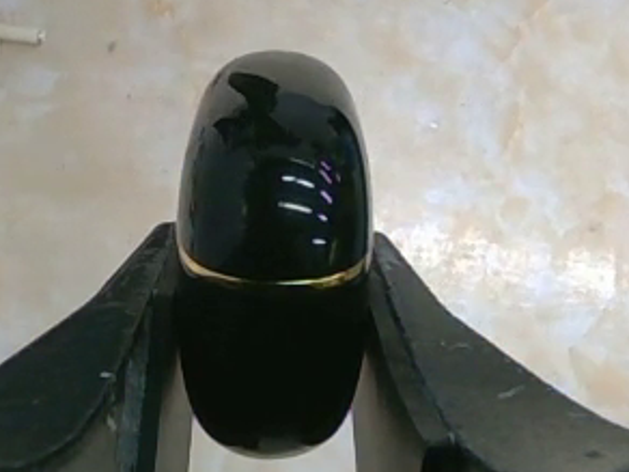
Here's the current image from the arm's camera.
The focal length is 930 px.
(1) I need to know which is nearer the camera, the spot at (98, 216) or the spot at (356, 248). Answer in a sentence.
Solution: Looking at the spot at (98, 216) and the spot at (356, 248), the camera sits closer to the spot at (356, 248).
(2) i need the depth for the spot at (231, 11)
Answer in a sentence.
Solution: The range from the camera to the spot at (231, 11) is 0.360 m.
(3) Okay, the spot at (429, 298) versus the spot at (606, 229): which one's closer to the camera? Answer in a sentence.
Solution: The spot at (429, 298) and the spot at (606, 229) differ in depth, and the closer of them is the spot at (429, 298).
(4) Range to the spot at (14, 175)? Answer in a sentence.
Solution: The distance from the camera to the spot at (14, 175) comes out to 0.325 m.
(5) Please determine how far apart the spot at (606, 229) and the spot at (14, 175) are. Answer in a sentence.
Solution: Going straight from the spot at (606, 229) to the spot at (14, 175) covers 0.217 m.
